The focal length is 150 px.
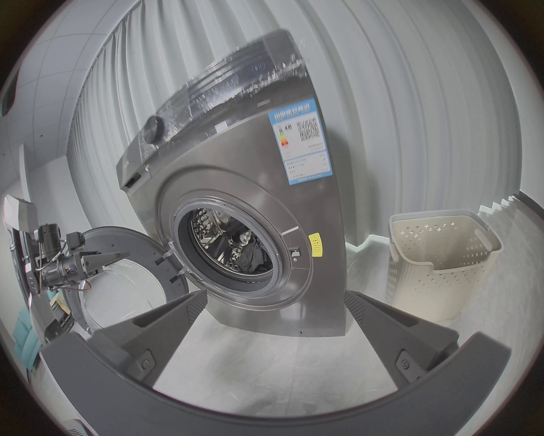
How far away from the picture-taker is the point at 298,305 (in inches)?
14.72

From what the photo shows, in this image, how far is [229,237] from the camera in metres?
0.711

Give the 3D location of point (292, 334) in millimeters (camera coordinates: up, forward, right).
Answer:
(-467, 494, 81)

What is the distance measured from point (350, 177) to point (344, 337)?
713mm

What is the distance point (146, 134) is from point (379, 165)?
914 mm

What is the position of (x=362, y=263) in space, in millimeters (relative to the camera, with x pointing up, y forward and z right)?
(-251, 717, 501)

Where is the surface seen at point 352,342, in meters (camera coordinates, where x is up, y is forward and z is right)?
(-0.464, 0.404, 0.298)

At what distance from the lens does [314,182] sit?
0.212 m

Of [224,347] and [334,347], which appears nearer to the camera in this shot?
[334,347]

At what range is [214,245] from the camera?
2.009 feet

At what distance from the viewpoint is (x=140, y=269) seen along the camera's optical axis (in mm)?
329

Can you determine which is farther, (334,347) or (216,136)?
(334,347)

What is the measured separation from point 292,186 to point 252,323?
1.867 ft

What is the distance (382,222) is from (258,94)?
90.7 centimetres

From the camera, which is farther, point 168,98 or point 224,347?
point 224,347

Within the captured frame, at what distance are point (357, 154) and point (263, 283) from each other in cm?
70.3

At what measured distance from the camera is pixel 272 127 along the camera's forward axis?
0.614 ft

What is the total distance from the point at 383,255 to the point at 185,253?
3.101ft

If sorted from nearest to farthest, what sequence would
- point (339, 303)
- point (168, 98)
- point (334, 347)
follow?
point (168, 98) < point (339, 303) < point (334, 347)

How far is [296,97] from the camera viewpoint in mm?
160

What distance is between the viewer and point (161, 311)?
0.186ft

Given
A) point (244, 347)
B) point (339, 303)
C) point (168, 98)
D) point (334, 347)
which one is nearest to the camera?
point (168, 98)

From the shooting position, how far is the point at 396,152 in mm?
558
